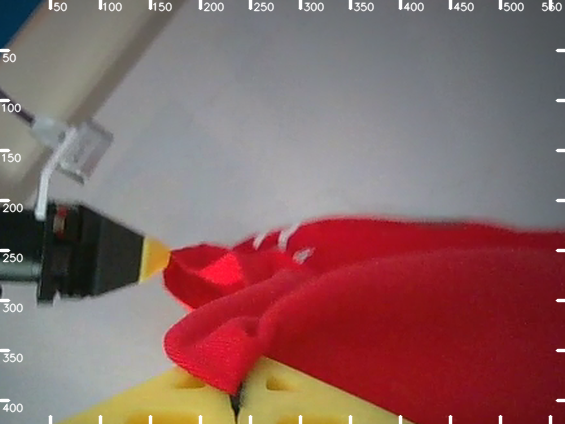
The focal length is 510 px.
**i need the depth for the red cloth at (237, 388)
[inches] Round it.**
About 3 in.

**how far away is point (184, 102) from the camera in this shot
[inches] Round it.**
About 24 in.

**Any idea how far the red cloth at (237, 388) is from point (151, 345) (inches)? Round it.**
About 16 in.

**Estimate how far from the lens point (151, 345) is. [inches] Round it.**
About 18 in.

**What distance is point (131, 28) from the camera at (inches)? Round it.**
About 29 in.

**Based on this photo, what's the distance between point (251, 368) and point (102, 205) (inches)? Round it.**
About 22 in.

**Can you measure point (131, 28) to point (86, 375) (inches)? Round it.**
About 20 in.

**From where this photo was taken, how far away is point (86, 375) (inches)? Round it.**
About 19 in.

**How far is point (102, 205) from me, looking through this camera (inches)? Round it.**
About 23 in.

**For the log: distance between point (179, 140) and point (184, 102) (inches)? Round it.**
About 2 in.

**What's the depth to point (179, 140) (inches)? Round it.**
About 23 in.

